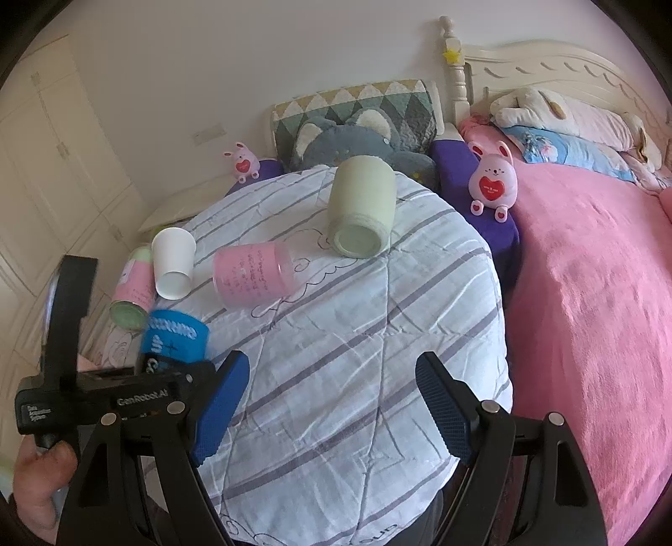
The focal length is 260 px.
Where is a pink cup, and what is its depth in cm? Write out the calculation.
Location: (250, 275)
Opposite edges: (250, 244), (256, 305)
Span in pixels = sqrt((256 - 250)^2 + (305 - 244)^2) = 61 px
Physical span ≈ 5.8 cm
Distance = focal length * physical span / span in pixels = 260 * 5.8 / 61 = 24.7 cm
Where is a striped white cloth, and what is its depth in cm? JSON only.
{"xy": [332, 452], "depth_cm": 15.0}
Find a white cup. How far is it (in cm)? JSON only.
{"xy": [173, 245], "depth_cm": 30.1}
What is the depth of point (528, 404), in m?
0.341
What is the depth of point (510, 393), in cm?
18.5
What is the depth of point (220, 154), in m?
1.260
